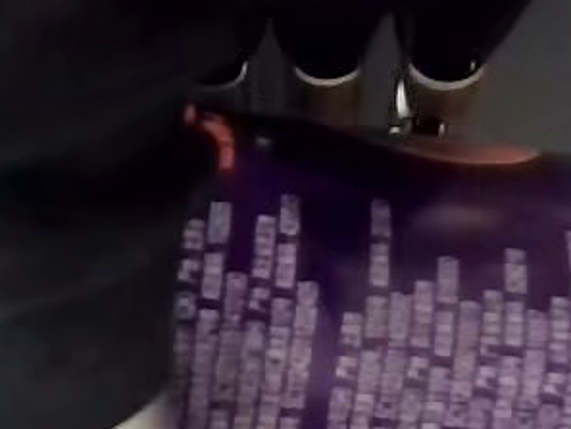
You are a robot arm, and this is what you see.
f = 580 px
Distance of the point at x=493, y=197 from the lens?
3.6 inches
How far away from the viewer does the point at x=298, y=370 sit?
3.1 inches
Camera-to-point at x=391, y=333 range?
3.1 inches
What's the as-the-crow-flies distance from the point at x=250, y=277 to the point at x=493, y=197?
1.5 inches
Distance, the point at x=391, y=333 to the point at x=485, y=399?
0.6 inches
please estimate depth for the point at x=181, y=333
3.0 inches
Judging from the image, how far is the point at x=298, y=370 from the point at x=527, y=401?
1.2 inches
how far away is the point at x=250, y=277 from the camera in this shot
3.1 inches
